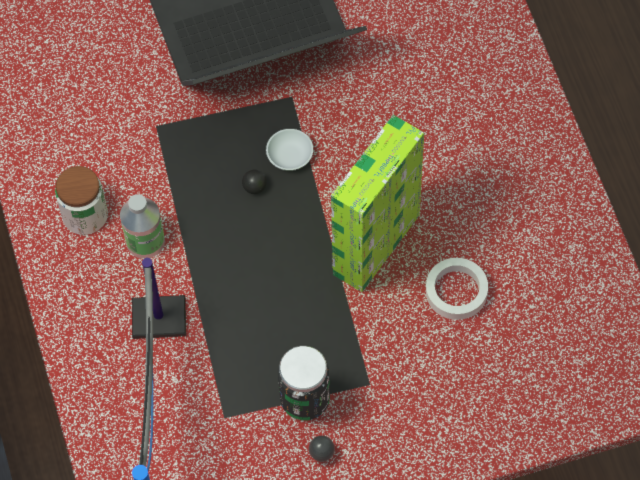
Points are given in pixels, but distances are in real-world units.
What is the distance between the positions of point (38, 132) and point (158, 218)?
1.105 feet

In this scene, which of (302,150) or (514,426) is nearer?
(514,426)

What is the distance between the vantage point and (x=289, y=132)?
356.6cm

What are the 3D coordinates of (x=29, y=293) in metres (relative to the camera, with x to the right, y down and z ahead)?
(-0.494, 0.091, 3.459)

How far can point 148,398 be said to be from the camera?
10.198 ft

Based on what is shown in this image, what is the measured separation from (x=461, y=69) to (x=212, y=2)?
1.542 feet

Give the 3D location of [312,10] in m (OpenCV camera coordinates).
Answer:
(-0.014, -0.416, 3.686)

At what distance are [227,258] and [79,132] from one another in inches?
14.39

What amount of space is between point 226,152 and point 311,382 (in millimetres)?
532

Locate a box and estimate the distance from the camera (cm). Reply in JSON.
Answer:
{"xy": [377, 203], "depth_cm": 322.9}

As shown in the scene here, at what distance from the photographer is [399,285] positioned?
3454 millimetres

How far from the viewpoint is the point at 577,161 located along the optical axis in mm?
3553

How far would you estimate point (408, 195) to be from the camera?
11.063 feet

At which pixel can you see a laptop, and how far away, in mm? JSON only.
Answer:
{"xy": [242, 32], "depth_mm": 3666}

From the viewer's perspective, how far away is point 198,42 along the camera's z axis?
366.0cm

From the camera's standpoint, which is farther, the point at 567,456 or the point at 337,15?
the point at 337,15

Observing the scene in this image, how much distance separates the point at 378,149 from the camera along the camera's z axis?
323.5 centimetres

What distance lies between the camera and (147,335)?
3.201 m

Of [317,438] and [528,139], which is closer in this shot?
[317,438]
